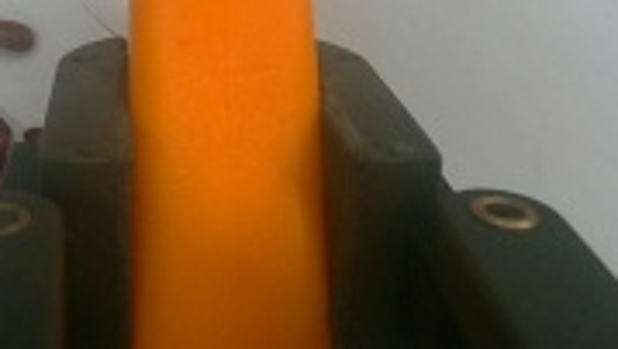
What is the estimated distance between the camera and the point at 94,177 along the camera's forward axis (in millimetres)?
74

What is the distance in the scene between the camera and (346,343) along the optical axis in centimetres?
8.6

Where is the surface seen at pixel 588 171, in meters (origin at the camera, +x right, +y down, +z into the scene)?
(0.072, -0.002, 0.220)

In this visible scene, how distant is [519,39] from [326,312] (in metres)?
0.156

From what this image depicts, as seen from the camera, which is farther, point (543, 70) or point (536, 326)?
point (543, 70)

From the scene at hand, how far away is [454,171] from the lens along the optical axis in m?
0.207

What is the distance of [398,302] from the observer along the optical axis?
85 mm

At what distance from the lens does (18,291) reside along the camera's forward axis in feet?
0.199

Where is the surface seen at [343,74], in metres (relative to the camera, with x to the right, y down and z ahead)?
(0.004, -0.013, 0.097)

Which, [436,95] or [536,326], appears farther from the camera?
[436,95]

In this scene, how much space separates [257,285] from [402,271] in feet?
0.050

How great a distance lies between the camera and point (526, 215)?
8.0cm

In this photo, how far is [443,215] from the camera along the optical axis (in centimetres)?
7.9

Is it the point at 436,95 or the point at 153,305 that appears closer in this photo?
the point at 153,305

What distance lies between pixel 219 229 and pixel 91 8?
0.123 m

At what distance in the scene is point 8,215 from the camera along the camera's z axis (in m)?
0.072

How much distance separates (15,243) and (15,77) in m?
0.122
